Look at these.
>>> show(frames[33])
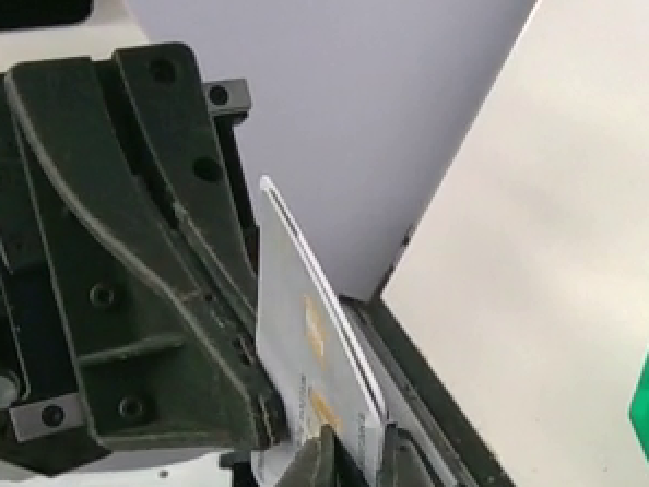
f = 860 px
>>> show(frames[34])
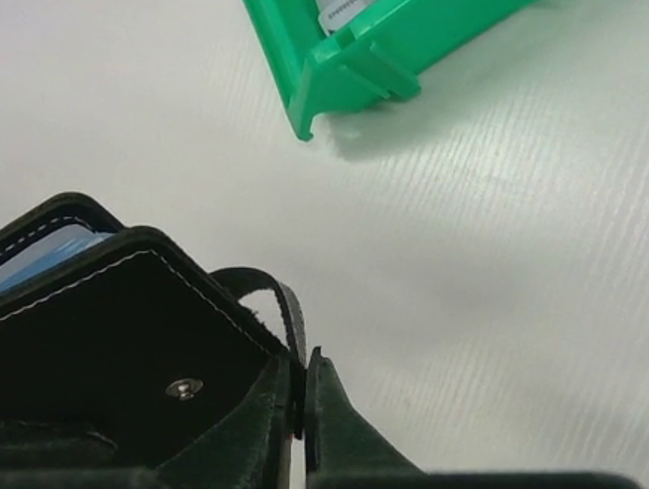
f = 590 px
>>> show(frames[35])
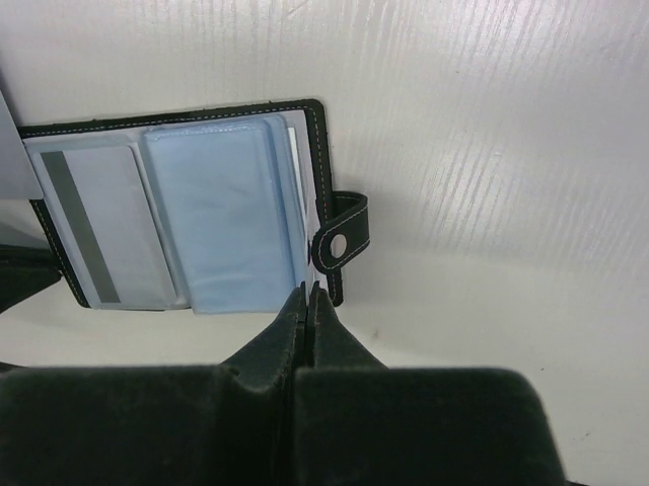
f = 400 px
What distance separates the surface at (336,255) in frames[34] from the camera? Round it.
Somewhere near 32 cm.
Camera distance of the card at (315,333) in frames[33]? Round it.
I'd say 14 cm.
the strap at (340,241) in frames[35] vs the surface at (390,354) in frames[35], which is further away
My answer is the surface at (390,354) in frames[35].
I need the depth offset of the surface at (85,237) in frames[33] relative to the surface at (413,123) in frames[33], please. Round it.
My estimate is -53 cm.
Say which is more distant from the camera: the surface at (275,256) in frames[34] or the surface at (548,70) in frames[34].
The farther one is the surface at (275,256) in frames[34].
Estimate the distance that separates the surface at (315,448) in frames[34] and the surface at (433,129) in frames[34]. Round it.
Around 23 cm, point to point.
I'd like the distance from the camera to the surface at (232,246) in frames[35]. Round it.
I'd say 19 cm.
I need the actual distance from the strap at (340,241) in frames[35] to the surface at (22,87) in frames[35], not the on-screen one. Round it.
Approximately 16 cm.
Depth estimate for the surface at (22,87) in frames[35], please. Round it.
I'd say 18 cm.
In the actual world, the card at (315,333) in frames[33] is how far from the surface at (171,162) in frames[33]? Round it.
approx 9 cm
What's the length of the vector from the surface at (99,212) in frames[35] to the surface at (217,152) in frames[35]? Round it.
7 cm or so.
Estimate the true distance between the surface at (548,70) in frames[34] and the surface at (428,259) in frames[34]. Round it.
~10 cm
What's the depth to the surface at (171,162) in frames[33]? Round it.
I'd say 22 cm.
